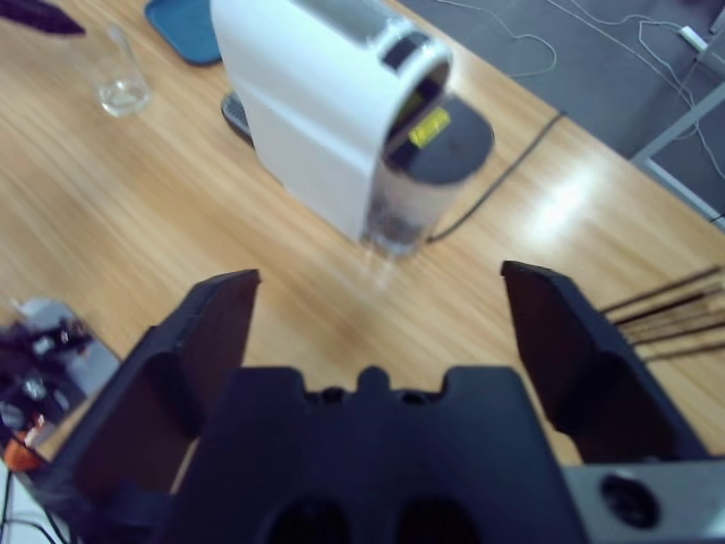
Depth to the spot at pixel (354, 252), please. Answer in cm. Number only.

42.4

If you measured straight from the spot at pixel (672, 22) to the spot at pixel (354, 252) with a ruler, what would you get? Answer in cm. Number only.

306.8

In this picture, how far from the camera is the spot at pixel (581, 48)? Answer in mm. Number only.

1799

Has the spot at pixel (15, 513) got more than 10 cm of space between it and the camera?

Yes

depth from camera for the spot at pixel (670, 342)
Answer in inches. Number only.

17.4

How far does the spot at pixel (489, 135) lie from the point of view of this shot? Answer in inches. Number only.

11.6

